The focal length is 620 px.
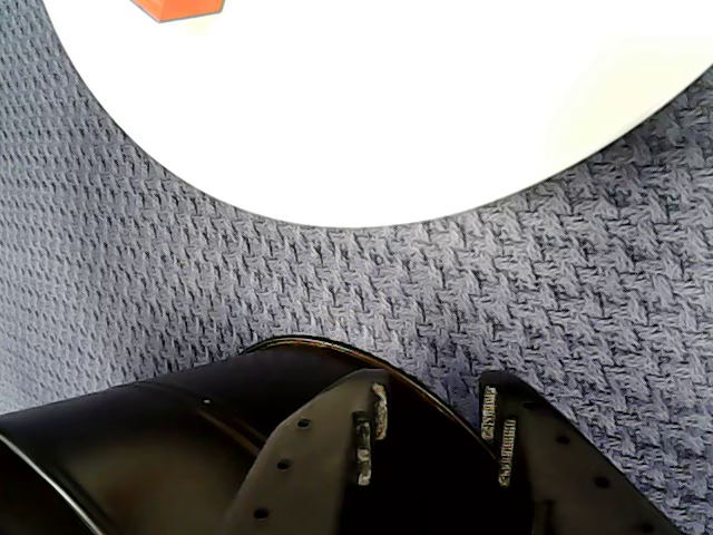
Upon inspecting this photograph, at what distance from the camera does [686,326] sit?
0.429 feet

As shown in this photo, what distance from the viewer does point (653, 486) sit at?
146 millimetres

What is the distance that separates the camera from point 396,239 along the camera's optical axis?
0.171 m

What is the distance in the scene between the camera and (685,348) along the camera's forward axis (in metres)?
0.132

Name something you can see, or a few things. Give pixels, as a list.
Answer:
- black recipient [166,434]
- plate [389,112]

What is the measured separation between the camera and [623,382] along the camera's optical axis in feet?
0.476

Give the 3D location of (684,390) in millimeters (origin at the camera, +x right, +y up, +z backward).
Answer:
(71, -32, -135)

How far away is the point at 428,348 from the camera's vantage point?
17.8 cm

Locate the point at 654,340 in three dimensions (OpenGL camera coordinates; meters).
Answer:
(0.062, -0.019, -0.137)

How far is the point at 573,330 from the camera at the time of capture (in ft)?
0.492

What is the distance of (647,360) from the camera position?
0.457ft
